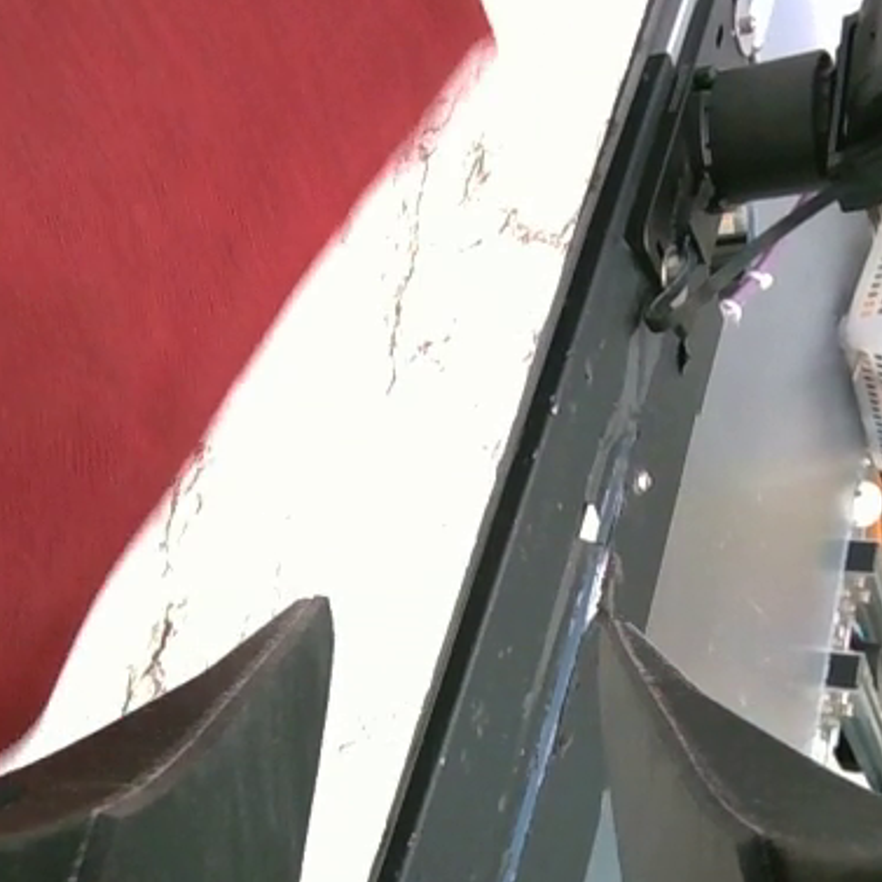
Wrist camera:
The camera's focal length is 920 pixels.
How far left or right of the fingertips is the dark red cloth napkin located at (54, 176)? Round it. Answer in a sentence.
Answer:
It comes to 0.08 meters to the left.
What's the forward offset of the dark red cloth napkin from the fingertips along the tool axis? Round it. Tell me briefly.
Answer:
Something like 0.08 meters.
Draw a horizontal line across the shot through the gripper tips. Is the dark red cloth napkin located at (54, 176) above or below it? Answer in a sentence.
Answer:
In the shot, the dark red cloth napkin located at (54, 176) is above the gripper tips.
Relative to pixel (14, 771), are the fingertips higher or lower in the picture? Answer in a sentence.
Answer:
In the picture, the fingertips appear higher than pixel (14, 771).
